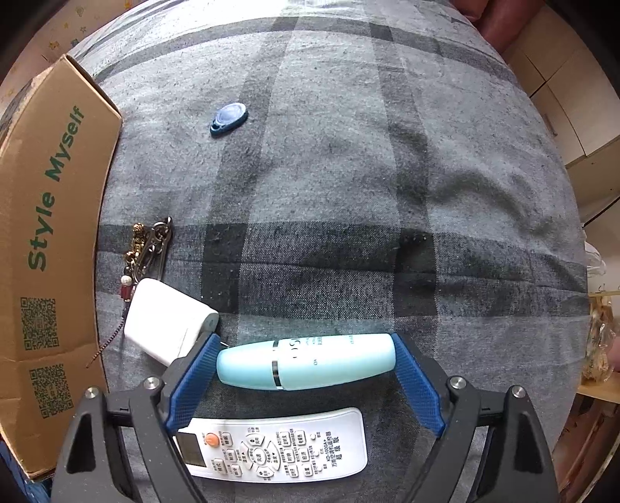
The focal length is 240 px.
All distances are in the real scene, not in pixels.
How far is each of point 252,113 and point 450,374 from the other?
8.84 inches

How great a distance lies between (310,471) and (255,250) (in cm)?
13.5

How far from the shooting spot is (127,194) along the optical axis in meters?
0.143

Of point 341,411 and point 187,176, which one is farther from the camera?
point 187,176

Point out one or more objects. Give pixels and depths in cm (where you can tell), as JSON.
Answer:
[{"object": "white adapter block", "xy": [167, 325], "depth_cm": 11.0}, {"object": "light-blue cosmetic tube", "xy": [305, 361], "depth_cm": 10.2}, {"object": "box", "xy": [50, 252]}, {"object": "blue key fob", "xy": [229, 117], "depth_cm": 14.5}, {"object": "white remote control", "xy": [279, 444], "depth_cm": 10.7}]

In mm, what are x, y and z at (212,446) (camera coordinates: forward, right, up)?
(107, -56, -108)

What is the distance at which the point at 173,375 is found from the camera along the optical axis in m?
0.076

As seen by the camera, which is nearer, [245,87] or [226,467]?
[226,467]

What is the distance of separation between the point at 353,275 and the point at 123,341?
0.535 ft

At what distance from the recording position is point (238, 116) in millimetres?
144

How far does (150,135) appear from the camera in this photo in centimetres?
14.9

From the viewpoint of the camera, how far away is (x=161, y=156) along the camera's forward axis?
14.5 centimetres

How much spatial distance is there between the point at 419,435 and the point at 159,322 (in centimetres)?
16.9

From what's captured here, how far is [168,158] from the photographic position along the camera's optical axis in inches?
5.71

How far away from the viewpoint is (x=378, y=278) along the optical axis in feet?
0.423

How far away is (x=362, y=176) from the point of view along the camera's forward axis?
13.6 cm

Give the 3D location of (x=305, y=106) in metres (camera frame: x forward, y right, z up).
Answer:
(0.146, 0.000, 0.119)
